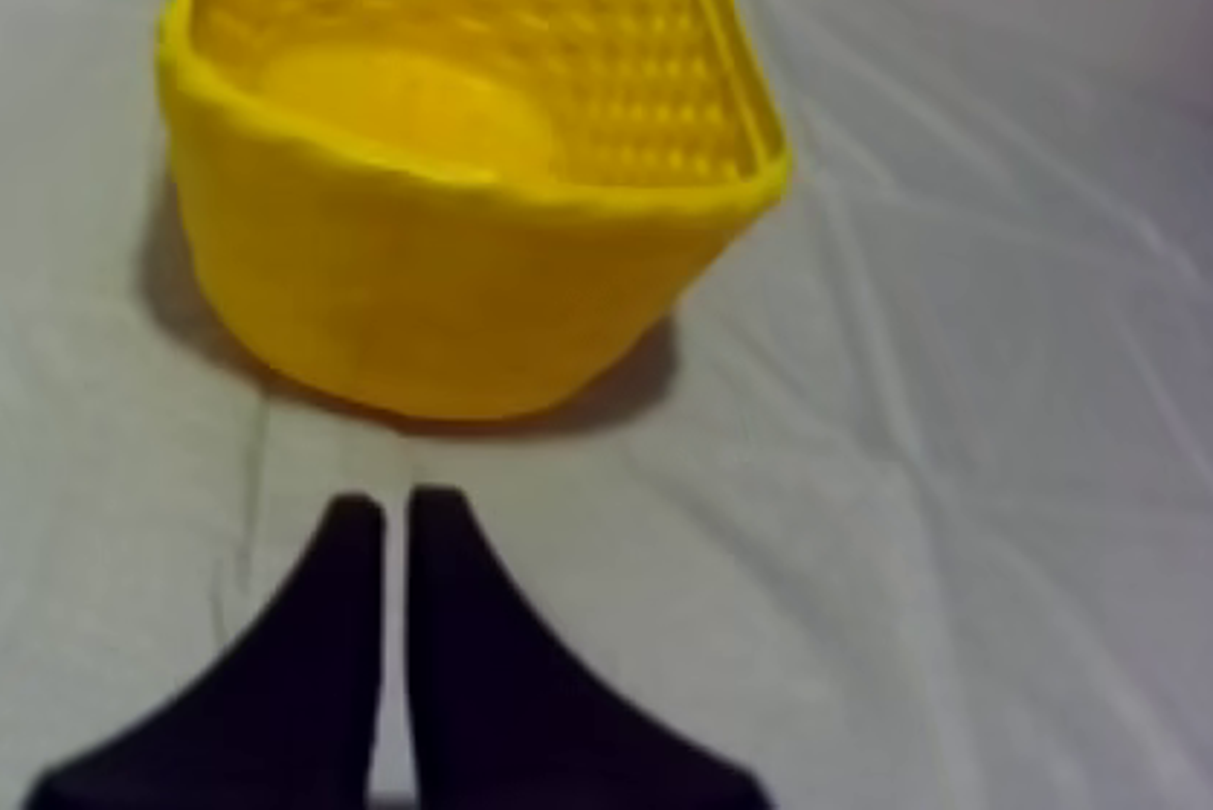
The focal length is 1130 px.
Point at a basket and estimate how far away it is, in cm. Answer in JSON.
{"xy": [451, 271], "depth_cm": 28.8}
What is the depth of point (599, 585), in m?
0.319
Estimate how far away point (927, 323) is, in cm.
44.5
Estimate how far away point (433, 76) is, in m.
0.473
